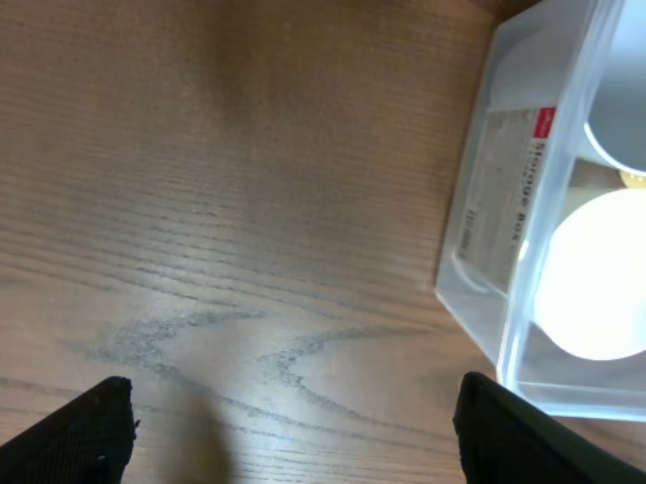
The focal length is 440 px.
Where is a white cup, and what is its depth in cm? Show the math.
Pixel: (625, 268)
Edges: (601, 360), (645, 189)
Span in pixels = sqrt((645 - 601)^2 + (360 - 189)^2) = 177 px
Physical span ≈ 7.6 cm
Distance = focal length * physical span / span in pixels = 440 * 7.6 / 177 = 18.9 cm
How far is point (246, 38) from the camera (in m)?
0.226
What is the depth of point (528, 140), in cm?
18.6
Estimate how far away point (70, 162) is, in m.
0.233
